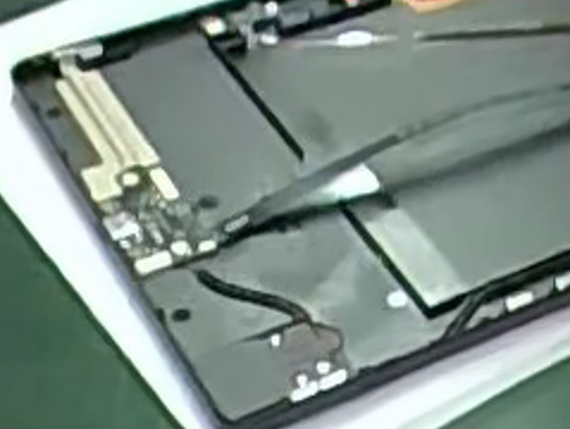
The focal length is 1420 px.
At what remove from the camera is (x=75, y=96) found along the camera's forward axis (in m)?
0.402

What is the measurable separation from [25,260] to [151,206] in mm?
34

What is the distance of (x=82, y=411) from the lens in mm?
321

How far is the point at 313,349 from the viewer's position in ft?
1.074

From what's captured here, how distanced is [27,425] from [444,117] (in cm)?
13.5

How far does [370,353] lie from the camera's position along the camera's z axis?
1.080ft

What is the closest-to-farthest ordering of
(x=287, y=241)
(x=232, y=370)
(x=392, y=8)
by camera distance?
(x=232, y=370) < (x=287, y=241) < (x=392, y=8)

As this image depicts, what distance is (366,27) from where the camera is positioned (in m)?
0.428

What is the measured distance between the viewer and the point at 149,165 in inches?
15.18

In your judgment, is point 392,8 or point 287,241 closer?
point 287,241

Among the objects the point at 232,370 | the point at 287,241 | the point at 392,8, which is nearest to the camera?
the point at 232,370

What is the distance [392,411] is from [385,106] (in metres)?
0.103

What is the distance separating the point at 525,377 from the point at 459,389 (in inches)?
0.66

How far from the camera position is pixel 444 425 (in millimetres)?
313

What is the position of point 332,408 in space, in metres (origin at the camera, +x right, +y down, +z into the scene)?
(0.010, 0.043, 0.314)

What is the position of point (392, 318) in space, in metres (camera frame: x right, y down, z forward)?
(0.026, 0.025, 0.338)

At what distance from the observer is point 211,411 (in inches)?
12.43

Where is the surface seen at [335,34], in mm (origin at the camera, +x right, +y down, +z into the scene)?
(15, -54, 429)

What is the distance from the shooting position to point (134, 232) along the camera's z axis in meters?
0.361

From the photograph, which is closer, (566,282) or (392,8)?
(566,282)

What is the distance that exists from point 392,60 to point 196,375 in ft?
0.437

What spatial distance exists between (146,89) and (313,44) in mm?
50
